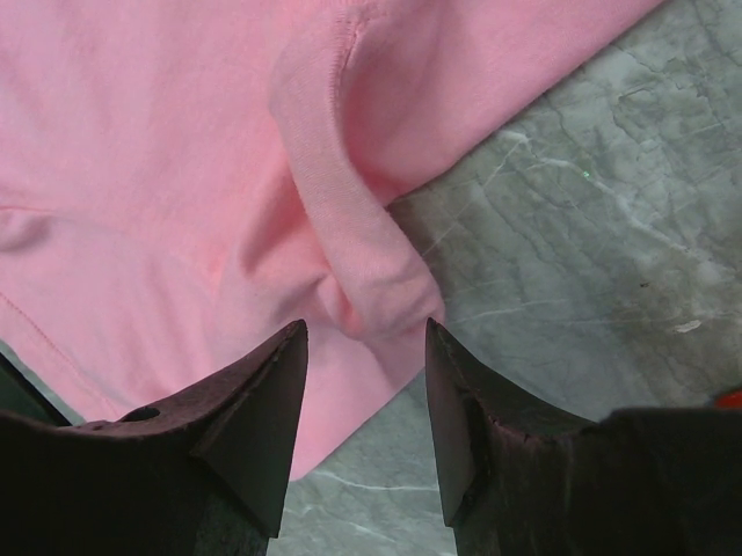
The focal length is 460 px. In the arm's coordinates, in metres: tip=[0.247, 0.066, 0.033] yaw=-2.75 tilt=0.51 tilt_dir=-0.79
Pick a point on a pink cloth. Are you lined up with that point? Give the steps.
Pink cloth: pixel (206, 155)
Going straight down, the gripper lands at: (363, 332)
Error right in the image ≈ -0.063 m
Error up in the image ≈ 0.052 m
Image right, in the arm's axes = (cos(yaw), sin(yaw)) = (cos(-2.75), sin(-2.75)) = (-0.924, -0.382)
Image up, in the arm's axes = (-sin(yaw), cos(yaw)) = (0.382, -0.924)
Move = error right × image right + error up × image up = -0.063 × (-0.924, -0.382) + 0.052 × (0.382, -0.924) = (0.078, -0.024) m
Goal = tip + move = (0.247, 0.066) + (0.078, -0.024) = (0.325, 0.042) m
Distance to move = √(0.078² + (-0.024)²) = 0.082 m
Lined up (within 0.02 m)? 0.082 ≥ 0.02, so no
